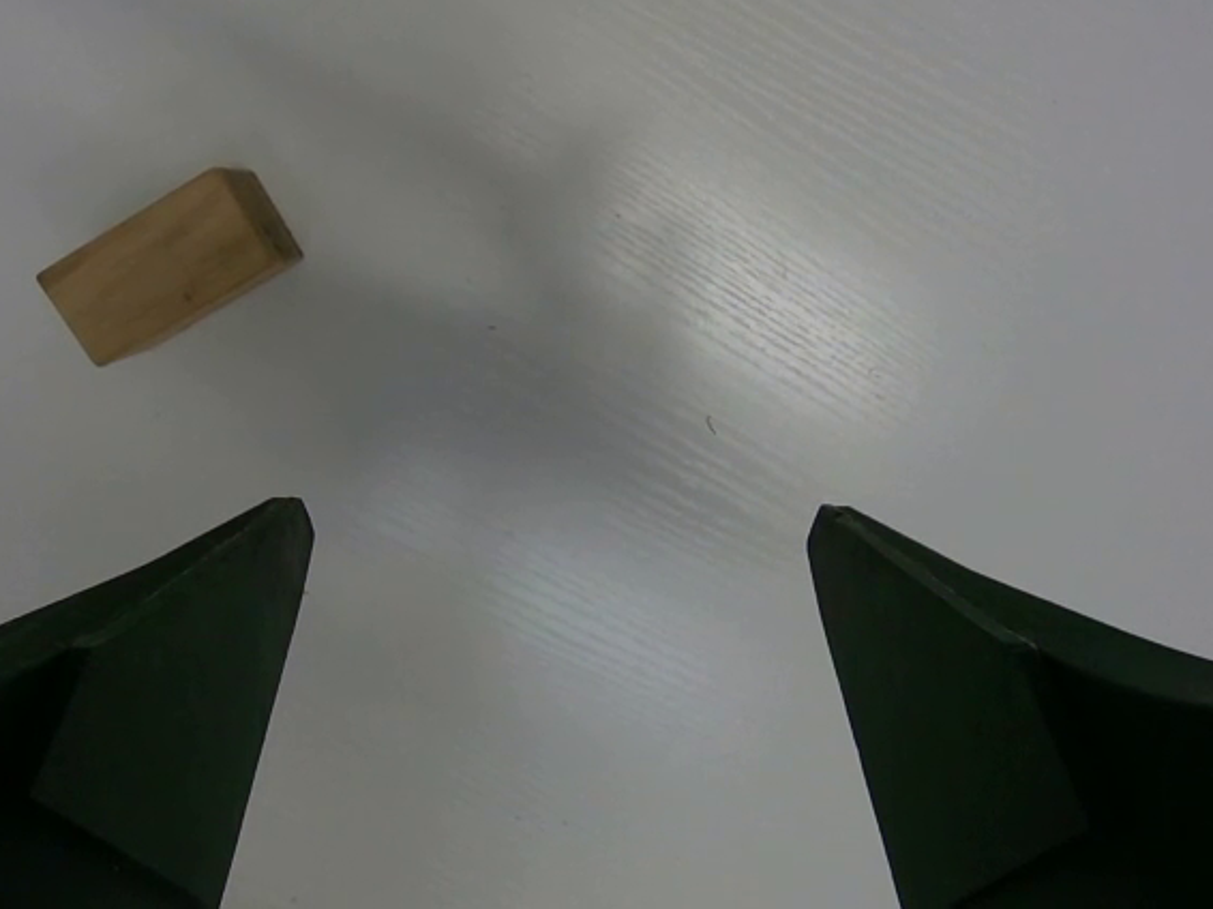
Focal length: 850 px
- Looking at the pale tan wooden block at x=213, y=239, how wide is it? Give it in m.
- About 0.03 meters across.
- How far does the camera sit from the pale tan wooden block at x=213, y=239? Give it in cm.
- Roughly 22 centimeters.
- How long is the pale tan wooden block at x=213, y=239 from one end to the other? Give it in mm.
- Roughly 63 millimeters at its longest.
